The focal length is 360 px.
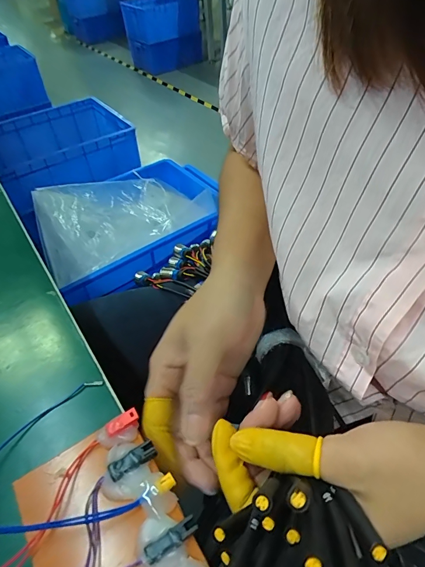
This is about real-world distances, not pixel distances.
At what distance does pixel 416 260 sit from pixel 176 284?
293 mm

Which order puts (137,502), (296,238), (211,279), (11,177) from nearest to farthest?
(137,502) → (296,238) → (211,279) → (11,177)

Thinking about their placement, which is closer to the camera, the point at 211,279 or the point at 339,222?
the point at 339,222

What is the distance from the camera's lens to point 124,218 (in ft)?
2.653

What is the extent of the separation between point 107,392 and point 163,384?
38 mm

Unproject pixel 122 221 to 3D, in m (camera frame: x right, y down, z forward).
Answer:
(-0.197, -0.136, 0.799)

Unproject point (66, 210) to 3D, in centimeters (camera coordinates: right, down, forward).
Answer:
(-30.0, -15.0, 74.8)

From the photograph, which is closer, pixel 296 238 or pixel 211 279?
pixel 296 238

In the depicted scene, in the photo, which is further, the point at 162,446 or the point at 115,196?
the point at 115,196

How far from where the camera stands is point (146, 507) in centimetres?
18.6

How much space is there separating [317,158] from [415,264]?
0.085m

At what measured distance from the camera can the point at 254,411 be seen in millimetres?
222

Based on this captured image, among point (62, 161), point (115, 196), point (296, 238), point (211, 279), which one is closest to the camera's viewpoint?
point (296, 238)

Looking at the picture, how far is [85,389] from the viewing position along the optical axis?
249 mm

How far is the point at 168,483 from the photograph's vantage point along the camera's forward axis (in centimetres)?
19.0

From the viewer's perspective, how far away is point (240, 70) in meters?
0.300

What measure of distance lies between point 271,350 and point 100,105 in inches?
50.39

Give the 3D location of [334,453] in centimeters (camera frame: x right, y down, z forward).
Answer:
(6.1, 8.6, 18.3)

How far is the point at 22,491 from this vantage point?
0.195 meters

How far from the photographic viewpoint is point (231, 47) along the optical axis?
0.992 feet

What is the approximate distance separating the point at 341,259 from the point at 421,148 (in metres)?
0.074

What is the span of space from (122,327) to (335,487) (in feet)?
0.981

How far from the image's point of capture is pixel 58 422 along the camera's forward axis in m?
0.235
